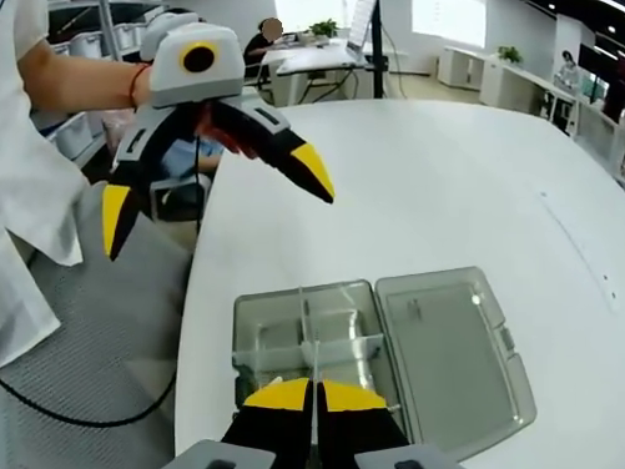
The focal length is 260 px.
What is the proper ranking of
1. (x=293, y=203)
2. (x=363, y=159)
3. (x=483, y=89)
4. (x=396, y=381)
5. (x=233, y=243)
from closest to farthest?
(x=396, y=381)
(x=233, y=243)
(x=293, y=203)
(x=363, y=159)
(x=483, y=89)

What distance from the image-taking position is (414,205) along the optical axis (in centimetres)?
34.0

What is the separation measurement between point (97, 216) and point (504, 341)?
1.324 feet

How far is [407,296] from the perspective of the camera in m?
0.21

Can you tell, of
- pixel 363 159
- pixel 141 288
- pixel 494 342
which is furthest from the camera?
pixel 363 159

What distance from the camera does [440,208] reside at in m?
0.33

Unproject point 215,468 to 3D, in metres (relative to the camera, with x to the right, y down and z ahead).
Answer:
(-0.025, 0.056, 0.042)

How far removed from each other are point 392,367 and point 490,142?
1.862 feet

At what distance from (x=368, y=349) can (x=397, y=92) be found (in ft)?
12.16

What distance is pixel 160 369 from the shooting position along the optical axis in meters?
0.20

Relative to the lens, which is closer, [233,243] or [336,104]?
[233,243]

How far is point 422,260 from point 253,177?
0.956 feet

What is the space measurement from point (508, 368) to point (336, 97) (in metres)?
2.66

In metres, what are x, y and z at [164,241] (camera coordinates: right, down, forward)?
(-0.179, 0.004, 0.283)

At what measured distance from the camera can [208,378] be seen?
202mm

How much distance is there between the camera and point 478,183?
368 mm

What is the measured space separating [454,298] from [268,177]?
0.32 metres

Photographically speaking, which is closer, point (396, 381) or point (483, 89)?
point (396, 381)

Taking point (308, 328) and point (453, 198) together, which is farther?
point (453, 198)

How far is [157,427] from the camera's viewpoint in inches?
6.29

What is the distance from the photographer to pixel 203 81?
16.6cm

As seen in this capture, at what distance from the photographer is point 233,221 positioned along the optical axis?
351 mm

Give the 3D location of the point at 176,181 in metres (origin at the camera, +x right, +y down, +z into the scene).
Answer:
(-0.460, -0.190, 0.805)
